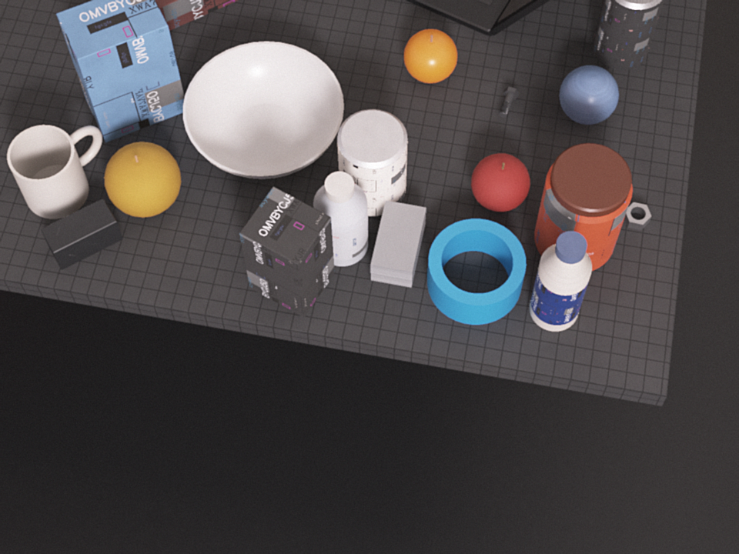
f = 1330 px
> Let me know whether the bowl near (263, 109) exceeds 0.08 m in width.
Yes.
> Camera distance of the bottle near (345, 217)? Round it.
1.4 m.
